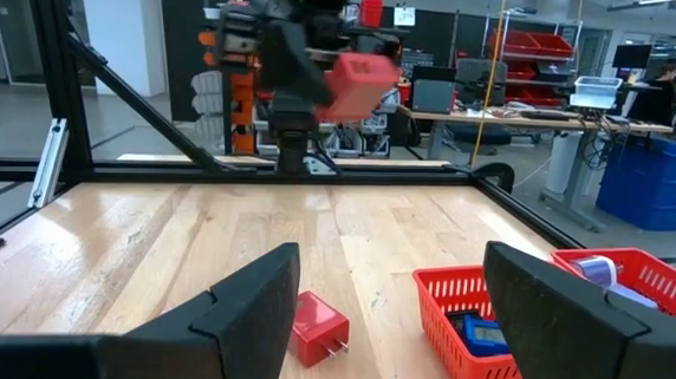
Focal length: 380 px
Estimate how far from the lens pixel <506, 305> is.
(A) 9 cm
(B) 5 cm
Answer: (A)
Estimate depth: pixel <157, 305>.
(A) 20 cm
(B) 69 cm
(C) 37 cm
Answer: (C)
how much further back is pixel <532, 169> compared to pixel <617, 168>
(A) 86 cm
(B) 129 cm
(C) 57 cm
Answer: (A)
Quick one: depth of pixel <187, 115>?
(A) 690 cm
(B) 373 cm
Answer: (B)
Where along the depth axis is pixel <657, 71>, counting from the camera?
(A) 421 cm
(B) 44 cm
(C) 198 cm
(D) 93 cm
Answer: (A)
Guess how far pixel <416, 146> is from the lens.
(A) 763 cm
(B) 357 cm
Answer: (B)
